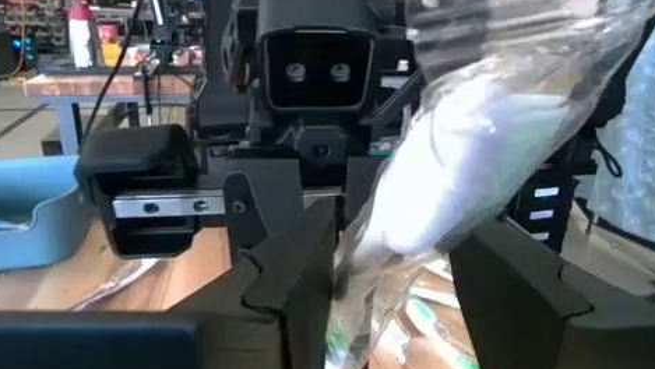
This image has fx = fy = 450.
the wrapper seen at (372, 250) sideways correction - 0.6 centimeters left
